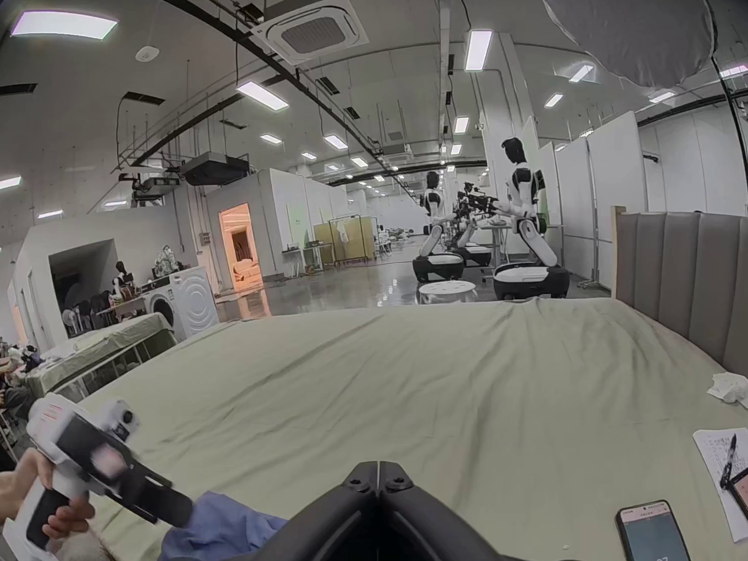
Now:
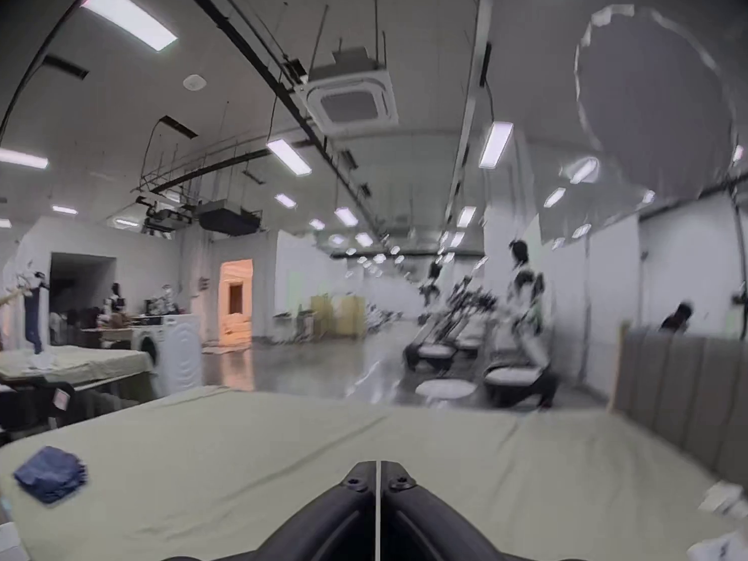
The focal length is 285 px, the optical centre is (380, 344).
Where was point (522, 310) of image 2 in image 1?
[523, 208]
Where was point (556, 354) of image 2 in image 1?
[567, 255]
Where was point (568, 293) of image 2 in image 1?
[574, 194]
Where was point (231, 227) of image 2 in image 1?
[220, 177]
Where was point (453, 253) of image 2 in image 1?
[454, 163]
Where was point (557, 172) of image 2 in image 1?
[551, 73]
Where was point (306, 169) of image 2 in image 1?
[284, 104]
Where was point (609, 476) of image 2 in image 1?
[604, 354]
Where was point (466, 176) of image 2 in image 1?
[455, 85]
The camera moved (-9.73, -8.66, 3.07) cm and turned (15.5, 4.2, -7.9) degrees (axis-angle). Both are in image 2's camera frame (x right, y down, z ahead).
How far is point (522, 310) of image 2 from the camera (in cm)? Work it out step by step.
Same point in image 1: (523, 208)
Lens distortion: too large to triangulate
Estimated depth ≈ 226.2 cm
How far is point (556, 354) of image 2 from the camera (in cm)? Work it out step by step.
Same point in image 1: (567, 255)
Lens distortion: too large to triangulate
Estimated depth ≈ 358.9 cm
